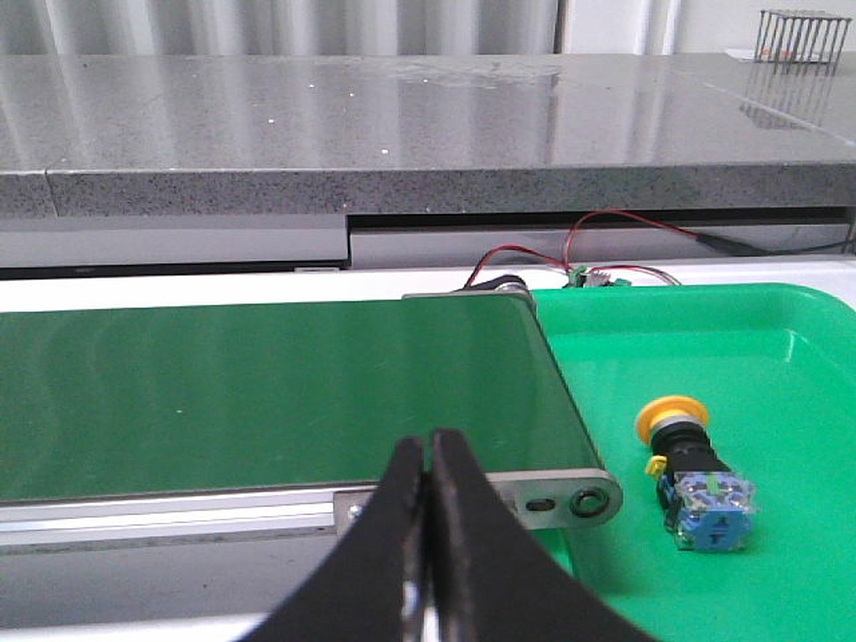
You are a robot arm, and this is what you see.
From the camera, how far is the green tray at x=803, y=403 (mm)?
393 millimetres
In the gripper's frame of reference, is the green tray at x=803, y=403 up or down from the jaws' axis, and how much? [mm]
121 millimetres down
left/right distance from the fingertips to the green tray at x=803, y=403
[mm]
223 millimetres right
